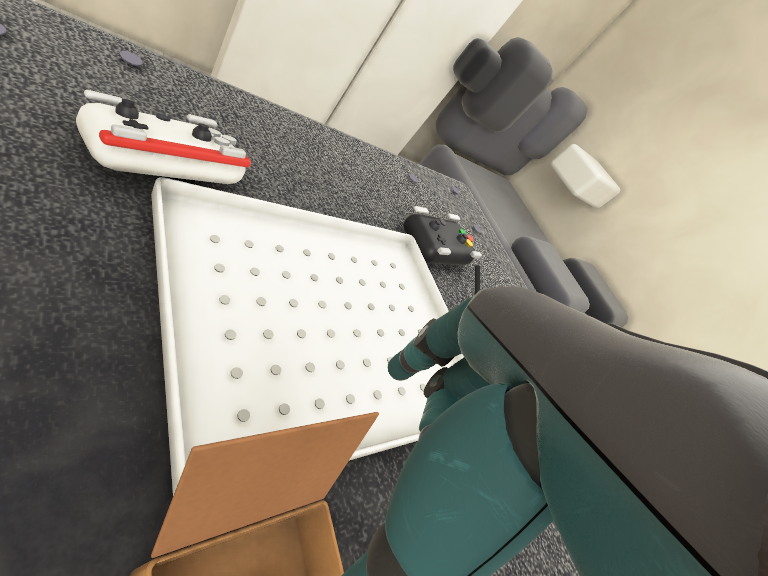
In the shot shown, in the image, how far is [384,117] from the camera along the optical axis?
226.5 cm

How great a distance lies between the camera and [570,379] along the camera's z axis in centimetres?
6.9

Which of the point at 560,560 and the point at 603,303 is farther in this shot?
the point at 603,303

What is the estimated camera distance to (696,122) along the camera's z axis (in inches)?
84.16

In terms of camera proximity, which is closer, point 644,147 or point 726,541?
point 726,541

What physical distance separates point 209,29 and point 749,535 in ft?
7.65

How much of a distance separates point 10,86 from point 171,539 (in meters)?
0.51

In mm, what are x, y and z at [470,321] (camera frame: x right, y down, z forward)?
(27, 10, 117)

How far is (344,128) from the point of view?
2239 mm

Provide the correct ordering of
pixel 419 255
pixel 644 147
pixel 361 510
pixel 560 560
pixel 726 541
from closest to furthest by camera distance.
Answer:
pixel 726 541 → pixel 361 510 → pixel 560 560 → pixel 419 255 → pixel 644 147

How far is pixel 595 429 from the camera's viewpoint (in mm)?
59

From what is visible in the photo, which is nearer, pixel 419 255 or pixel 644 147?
pixel 419 255

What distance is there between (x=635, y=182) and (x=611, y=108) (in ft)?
1.76

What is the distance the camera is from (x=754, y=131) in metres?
1.96

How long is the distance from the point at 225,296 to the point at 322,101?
6.273 feet

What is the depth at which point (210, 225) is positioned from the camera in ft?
1.57

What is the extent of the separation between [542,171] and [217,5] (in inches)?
87.58

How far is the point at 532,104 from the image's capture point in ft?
7.85

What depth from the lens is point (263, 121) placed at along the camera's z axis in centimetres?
68.6

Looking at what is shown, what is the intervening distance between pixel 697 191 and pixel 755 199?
24.6 centimetres

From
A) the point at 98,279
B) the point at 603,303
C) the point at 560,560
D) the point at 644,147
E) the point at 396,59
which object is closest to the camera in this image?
the point at 98,279

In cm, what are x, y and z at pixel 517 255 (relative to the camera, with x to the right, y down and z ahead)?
(71.4, -17.4, 204.6)

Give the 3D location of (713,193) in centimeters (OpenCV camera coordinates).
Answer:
(177.6, -50.9, 206.1)
